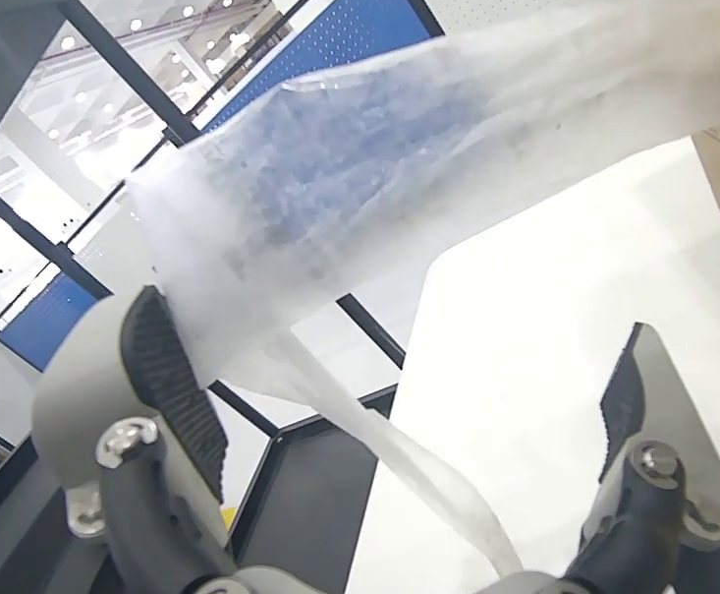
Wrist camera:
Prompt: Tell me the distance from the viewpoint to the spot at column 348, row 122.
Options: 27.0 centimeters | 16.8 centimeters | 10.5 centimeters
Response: 10.5 centimeters

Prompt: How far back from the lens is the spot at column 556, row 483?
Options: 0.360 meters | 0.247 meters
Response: 0.247 meters

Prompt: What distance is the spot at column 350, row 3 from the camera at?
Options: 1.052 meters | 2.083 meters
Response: 2.083 meters

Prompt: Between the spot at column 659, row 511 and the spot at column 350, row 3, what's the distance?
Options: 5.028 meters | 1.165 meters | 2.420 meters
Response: 2.420 meters

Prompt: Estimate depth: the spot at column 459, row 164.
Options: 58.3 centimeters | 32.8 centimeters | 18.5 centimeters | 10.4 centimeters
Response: 10.4 centimeters

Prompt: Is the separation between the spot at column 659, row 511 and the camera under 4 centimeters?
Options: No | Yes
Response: No

